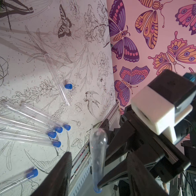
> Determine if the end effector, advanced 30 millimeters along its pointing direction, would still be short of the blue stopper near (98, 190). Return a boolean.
False
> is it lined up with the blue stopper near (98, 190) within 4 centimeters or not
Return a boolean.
False
